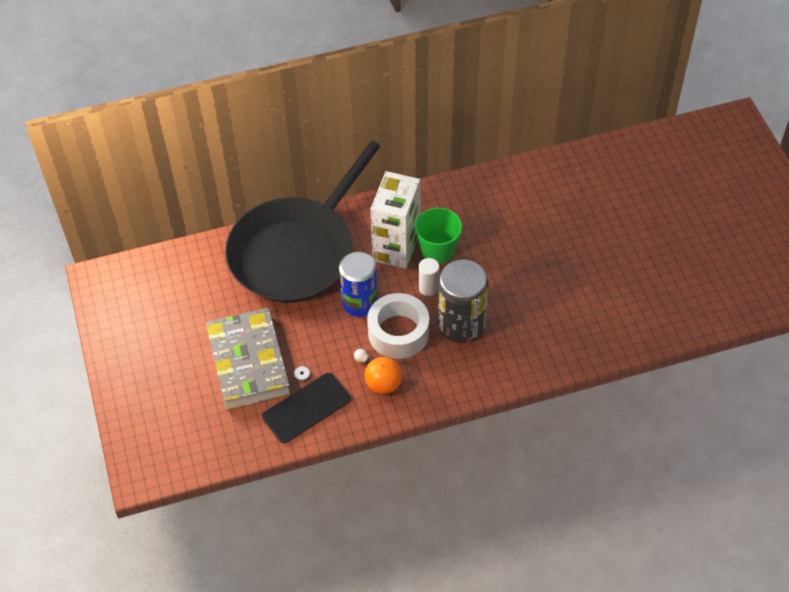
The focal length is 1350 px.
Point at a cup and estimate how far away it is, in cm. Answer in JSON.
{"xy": [438, 233], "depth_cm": 258.7}
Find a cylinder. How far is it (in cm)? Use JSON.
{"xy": [428, 277], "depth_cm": 247.0}
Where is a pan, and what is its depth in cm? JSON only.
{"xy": [293, 243], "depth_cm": 259.3}
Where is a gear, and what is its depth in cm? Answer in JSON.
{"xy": [300, 376], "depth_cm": 241.7}
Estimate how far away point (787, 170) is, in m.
2.681
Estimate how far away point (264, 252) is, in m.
2.582
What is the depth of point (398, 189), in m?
2.463
